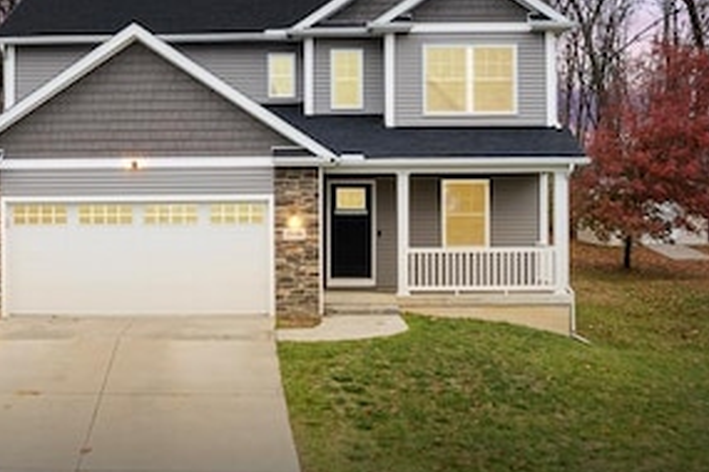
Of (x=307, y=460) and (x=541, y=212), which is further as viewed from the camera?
(x=541, y=212)

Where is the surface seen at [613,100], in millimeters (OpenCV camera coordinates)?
(10734, -5839, 34345)

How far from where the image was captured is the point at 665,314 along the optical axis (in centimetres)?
1894

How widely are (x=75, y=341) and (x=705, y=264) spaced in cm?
2392

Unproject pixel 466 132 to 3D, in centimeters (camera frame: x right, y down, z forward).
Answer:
(215, -208, 1576)

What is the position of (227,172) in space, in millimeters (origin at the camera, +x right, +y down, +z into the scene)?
(-2133, -1069, 12905)

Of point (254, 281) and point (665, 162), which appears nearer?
point (254, 281)

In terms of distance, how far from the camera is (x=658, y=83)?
26747mm

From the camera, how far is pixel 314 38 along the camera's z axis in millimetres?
16156

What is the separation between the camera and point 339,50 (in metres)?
16.3

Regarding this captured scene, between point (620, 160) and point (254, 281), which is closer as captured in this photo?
point (254, 281)

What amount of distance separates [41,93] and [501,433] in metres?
8.63

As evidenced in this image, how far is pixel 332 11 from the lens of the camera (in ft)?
51.6

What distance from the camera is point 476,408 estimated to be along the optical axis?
393 inches

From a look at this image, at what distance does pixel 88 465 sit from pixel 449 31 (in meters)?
11.2

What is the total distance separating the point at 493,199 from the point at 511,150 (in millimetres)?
1631

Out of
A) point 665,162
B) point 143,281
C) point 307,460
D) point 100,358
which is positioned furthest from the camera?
point 665,162

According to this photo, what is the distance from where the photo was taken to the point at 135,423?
29.6ft

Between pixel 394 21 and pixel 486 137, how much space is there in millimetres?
2939

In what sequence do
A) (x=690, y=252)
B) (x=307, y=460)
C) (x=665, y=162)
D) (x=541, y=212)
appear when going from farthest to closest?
(x=690, y=252) > (x=665, y=162) > (x=541, y=212) > (x=307, y=460)

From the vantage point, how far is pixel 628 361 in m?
13.0

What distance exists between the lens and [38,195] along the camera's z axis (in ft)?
41.1

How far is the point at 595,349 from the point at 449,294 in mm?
2646
